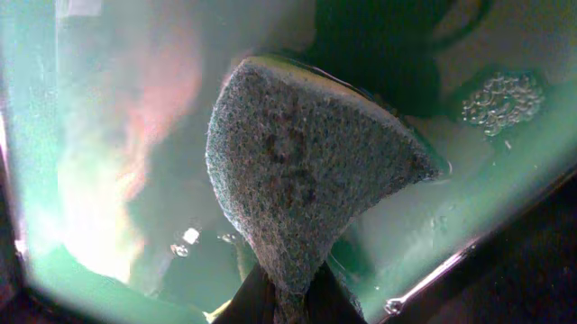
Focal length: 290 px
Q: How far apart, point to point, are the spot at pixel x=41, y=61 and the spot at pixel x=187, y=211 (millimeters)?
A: 68 millimeters
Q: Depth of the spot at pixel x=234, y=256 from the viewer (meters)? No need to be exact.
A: 0.13 meters
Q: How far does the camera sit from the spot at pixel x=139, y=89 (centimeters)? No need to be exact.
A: 9 centimeters
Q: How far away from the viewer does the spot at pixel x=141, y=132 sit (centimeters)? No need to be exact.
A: 10 centimeters
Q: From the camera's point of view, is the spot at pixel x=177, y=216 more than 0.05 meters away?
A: yep
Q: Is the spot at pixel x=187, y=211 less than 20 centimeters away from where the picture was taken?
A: yep
